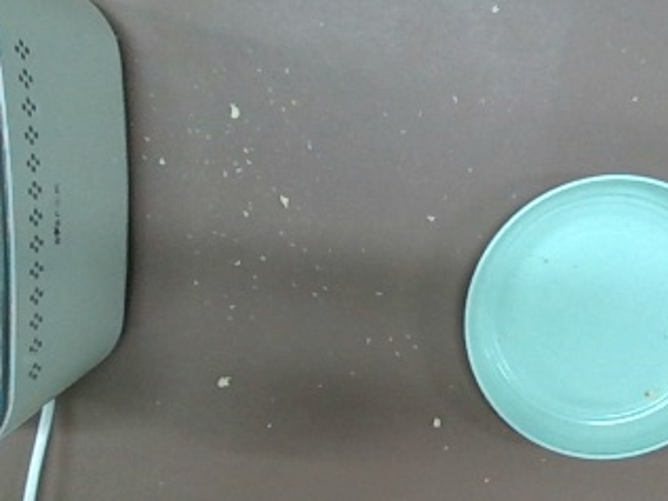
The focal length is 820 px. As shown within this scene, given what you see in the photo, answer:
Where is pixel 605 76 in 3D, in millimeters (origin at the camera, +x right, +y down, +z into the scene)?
(179, -115, 522)

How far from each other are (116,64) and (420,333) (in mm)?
258

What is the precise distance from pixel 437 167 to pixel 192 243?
0.17 metres

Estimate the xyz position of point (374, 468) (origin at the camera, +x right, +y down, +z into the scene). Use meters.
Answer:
(0.029, 0.157, 0.583)

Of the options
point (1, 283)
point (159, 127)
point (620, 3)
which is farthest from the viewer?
point (159, 127)

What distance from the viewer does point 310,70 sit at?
542 mm

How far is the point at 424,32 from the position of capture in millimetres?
530

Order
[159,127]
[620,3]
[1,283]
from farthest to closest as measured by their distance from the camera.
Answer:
[159,127]
[620,3]
[1,283]

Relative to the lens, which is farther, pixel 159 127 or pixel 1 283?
pixel 159 127

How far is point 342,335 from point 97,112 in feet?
0.68

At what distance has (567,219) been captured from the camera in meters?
0.53

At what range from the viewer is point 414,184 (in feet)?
1.79

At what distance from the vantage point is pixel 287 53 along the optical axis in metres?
0.54

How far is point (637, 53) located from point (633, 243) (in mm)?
125

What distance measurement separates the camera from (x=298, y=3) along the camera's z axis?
536mm

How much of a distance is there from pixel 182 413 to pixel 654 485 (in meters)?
0.34

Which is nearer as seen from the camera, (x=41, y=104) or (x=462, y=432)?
(x=41, y=104)

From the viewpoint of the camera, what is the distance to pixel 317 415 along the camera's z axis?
58.1 centimetres

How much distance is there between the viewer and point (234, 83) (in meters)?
0.55

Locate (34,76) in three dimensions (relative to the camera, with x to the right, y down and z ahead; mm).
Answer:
(-140, -82, 421)

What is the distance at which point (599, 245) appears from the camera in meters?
0.53

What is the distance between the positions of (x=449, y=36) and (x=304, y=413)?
0.28m

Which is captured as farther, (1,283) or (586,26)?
(586,26)
